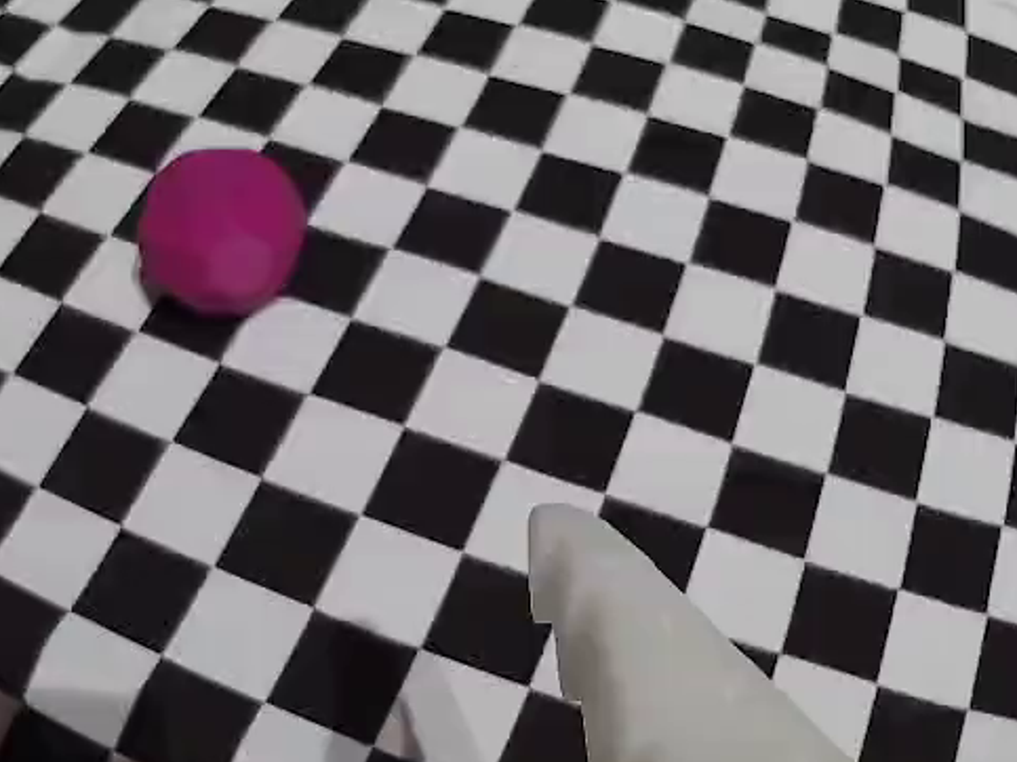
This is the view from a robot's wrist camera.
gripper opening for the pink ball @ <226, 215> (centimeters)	3
